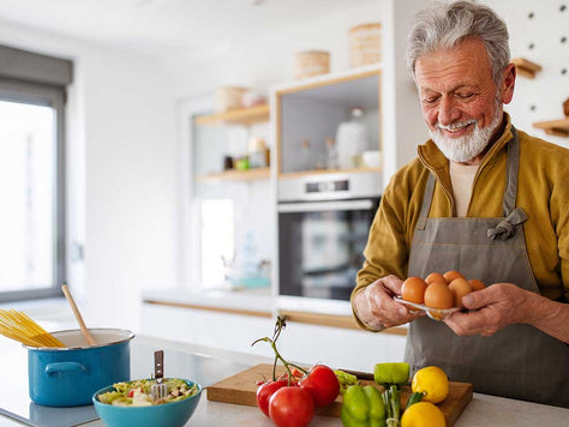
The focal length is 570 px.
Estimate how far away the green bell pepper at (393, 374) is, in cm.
111.7
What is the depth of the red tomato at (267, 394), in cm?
102.1
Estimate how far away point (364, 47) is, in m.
2.980
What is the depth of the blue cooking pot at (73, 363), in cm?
109.8
